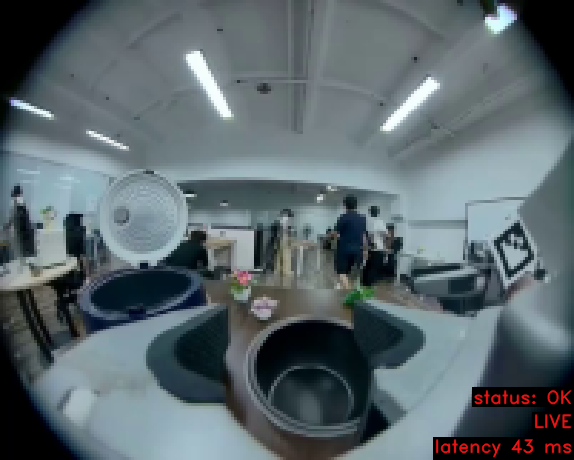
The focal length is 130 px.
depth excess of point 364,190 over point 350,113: 0.87 m.
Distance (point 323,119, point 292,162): 1.16 m.
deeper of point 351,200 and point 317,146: Point 317,146.
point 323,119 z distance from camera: 2.32 m.
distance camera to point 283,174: 2.82 m.
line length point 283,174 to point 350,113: 1.87 m.
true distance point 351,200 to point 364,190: 1.47 m.
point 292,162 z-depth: 2.80 m.
